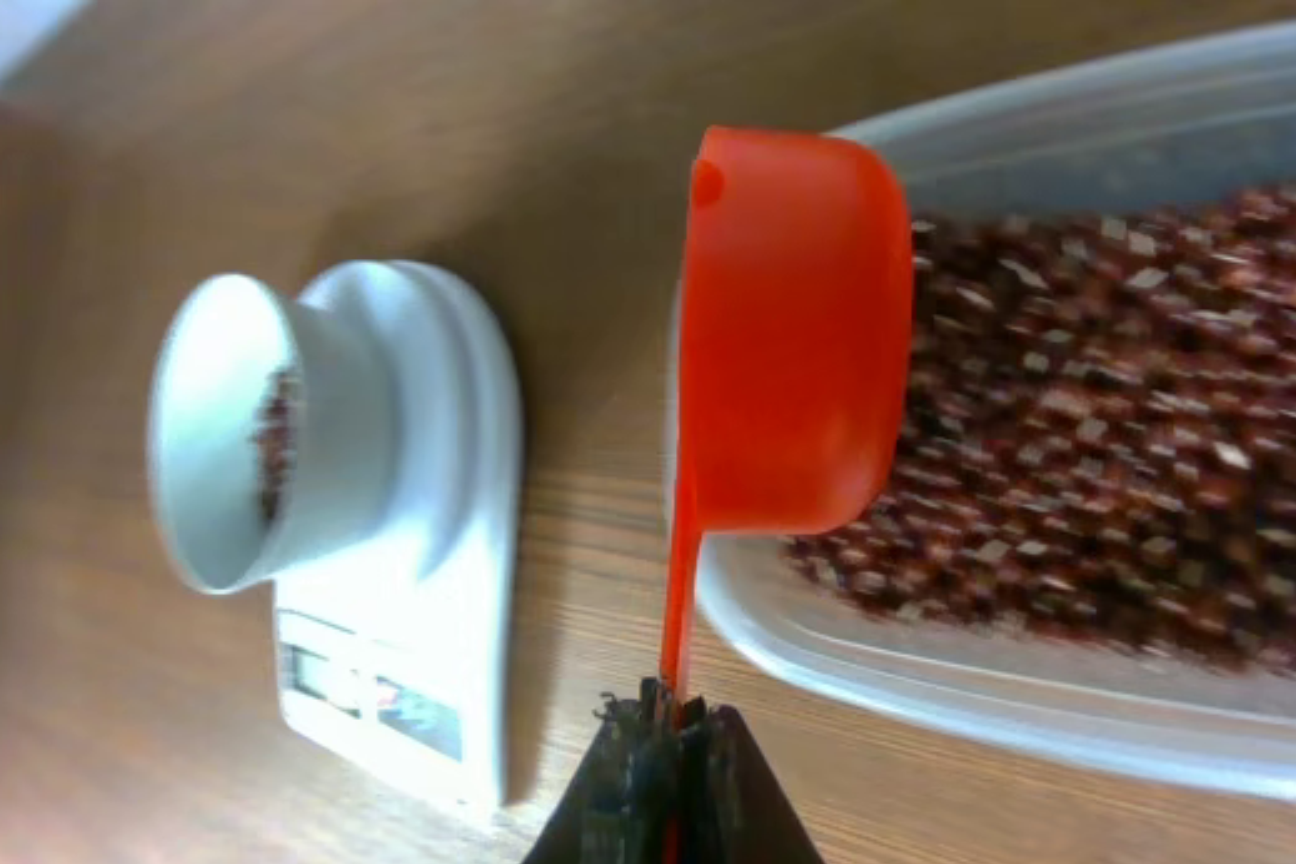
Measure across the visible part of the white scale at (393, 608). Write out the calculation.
Actual size ≈ 22.2 cm
Edges: (384, 780), (412, 263)
Apparent size = sqrt((412 - 384)^2 + (780 - 263)^2) = 518 px
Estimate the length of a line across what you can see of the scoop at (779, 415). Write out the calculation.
Actual size ≈ 2.8 cm
Edges: (680, 410), (899, 423)
Apparent size = sqrt((899 - 680)^2 + (423 - 410)^2) = 219 px
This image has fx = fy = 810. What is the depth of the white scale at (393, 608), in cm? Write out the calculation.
Depth = focal length * actual size / apparent size = 810 * 22.2 / 518 = 34.7 cm
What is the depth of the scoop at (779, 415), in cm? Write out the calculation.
Depth = focal length * actual size / apparent size = 810 * 2.8 / 219 = 10.4 cm
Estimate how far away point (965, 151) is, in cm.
15.7
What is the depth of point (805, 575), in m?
0.19
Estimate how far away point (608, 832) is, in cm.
6.3
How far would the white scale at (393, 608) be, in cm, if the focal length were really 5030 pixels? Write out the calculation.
Depth = focal length * actual size / apparent size = 5030 * 22.2 / 518 = 215.6 cm
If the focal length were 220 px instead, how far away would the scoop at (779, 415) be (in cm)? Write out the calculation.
Depth = focal length * actual size / apparent size = 220 * 2.8 / 219 = 2.8 cm
